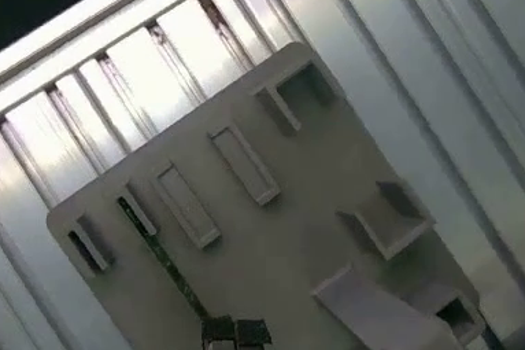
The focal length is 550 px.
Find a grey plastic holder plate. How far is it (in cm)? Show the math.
Position in the image: (262, 194)
Edges: (132, 345), (390, 167)
Apparent size = sqrt((390 - 132)^2 + (345 - 167)^2) = 313 px
True size ≈ 20.5 cm
Depth = focal length * true size / apparent size = 550 * 20.5 / 313 = 36.0 cm
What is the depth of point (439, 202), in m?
0.368
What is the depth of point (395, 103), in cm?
37.0
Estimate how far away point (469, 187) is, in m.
0.369
